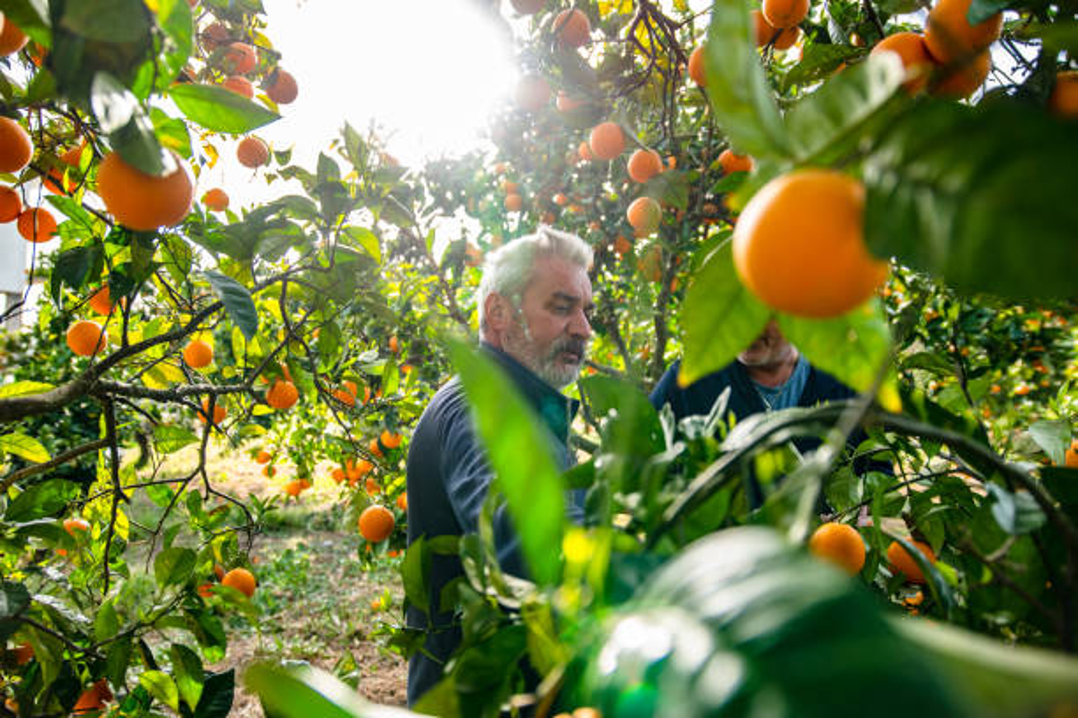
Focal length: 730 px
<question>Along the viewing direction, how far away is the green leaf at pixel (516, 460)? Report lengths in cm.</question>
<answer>Roughly 33.0 centimetres.</answer>
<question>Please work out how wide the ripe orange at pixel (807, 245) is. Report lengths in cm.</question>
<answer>It measures about 7.2 centimetres.</answer>
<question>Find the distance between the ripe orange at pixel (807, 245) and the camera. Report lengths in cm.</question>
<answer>Its depth is about 34.5 centimetres.</answer>
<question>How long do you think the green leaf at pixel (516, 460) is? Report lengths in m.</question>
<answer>0.118 metres or so.</answer>
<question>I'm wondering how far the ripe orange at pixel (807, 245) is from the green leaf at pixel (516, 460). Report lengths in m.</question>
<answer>It comes to 0.171 metres.</answer>
